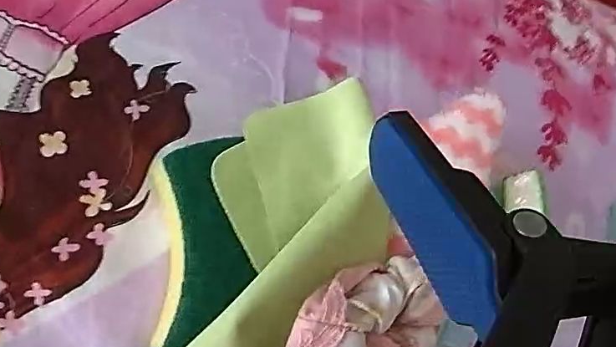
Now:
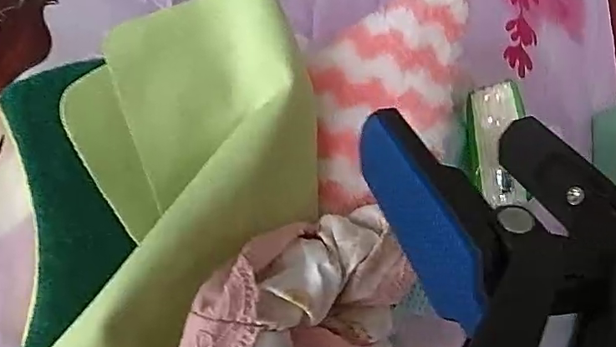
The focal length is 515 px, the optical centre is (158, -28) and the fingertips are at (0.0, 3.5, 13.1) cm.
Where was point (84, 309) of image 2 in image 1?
[216, 317]
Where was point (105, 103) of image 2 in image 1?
[243, 169]
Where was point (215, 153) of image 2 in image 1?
[318, 210]
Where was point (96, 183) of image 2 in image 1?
[233, 227]
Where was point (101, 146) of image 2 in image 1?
[238, 200]
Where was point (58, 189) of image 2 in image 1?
[204, 229]
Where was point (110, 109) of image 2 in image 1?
[246, 174]
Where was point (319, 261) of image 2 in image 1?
[389, 285]
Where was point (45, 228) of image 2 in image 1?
[192, 257]
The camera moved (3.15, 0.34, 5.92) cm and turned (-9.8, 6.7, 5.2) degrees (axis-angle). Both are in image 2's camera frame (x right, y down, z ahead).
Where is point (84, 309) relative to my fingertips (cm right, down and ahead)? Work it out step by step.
In image 1: (216, 317)
Lens distortion: too large to triangulate
Depth by eye ≈ 12.0 cm
Right of the camera ≈ -2.1 cm
Down from the camera ≈ 9.4 cm
Offset = (right, down, depth) - fingertips = (-2.1, 9.4, 12.0) - (0.0, 3.5, 13.1) = (-2.1, 5.9, -1.1) cm
Is that point where the fingertips would close? no
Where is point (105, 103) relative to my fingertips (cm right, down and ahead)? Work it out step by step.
In image 1: (243, 169)
Lens distortion: too large to triangulate
Depth by eye ≈ 14.7 cm
Right of the camera = (x - centre x) · depth / focal length = (105 - 158) · 14.7 / 515 = -1.5 cm
Down from the camera = (y - centre y) · depth / focal length = (103 - (-28)) · 14.7 / 515 = 3.7 cm
Offset = (right, down, depth) - fingertips = (-1.5, 3.7, 14.7) - (0.0, 3.5, 13.1) = (-1.5, 0.2, 1.6) cm
Is that point where the fingertips would close? no
